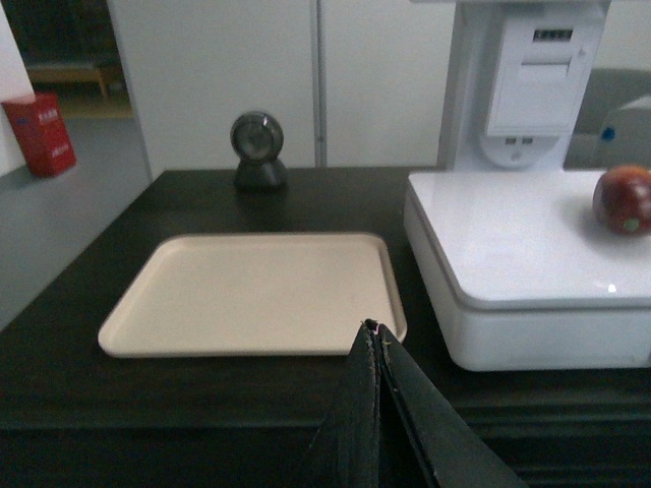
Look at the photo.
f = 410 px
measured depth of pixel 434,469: 6.0 cm
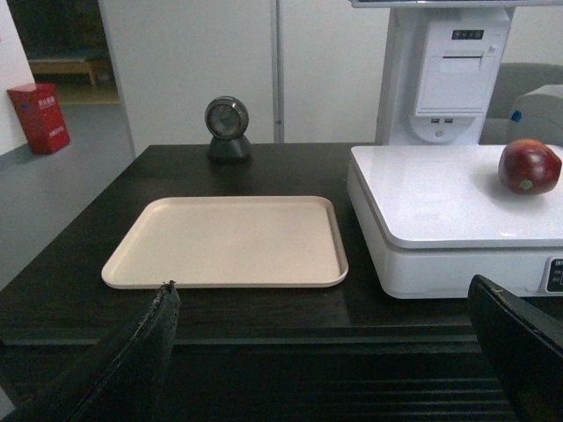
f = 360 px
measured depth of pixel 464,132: 65.2 cm
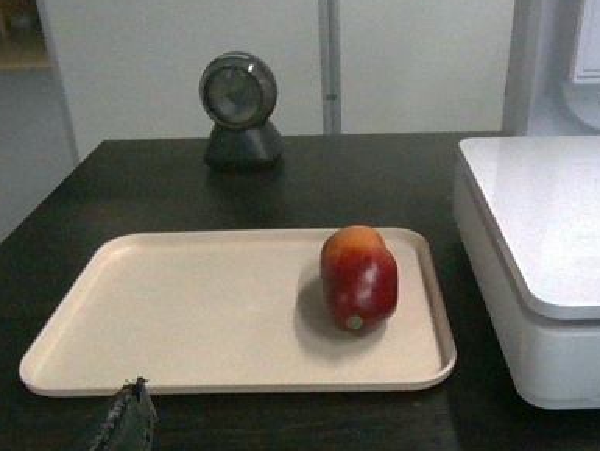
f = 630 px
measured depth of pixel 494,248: 42.9 cm
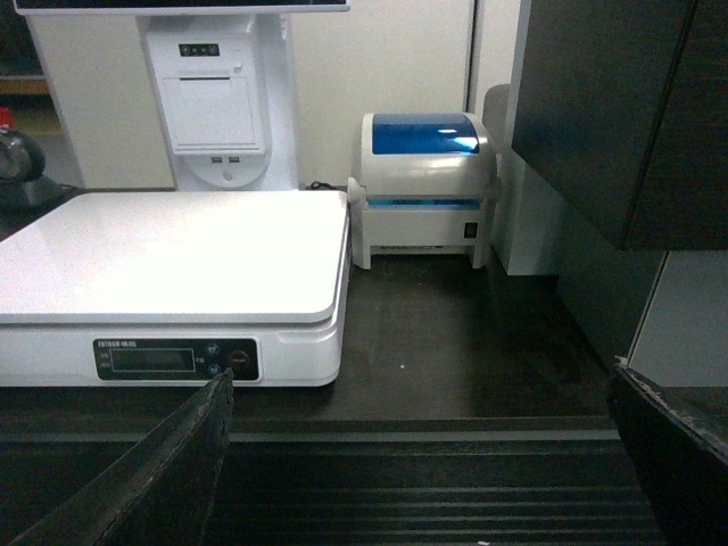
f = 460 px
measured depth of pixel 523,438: 38.8 cm
